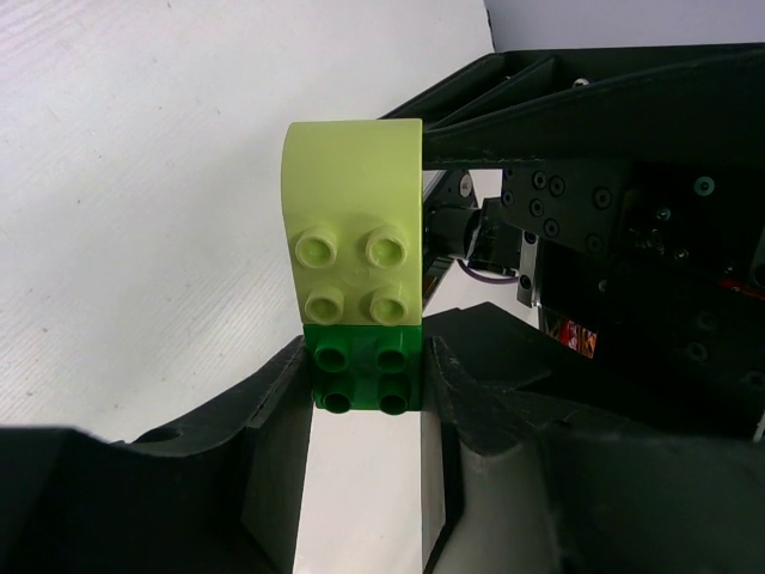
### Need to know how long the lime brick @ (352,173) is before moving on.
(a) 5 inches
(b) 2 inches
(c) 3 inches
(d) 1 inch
(b)

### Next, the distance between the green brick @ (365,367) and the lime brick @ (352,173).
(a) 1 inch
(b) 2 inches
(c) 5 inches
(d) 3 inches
(b)

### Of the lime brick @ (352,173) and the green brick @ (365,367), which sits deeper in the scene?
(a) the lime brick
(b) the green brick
(b)

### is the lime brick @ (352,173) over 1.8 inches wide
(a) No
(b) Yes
(a)

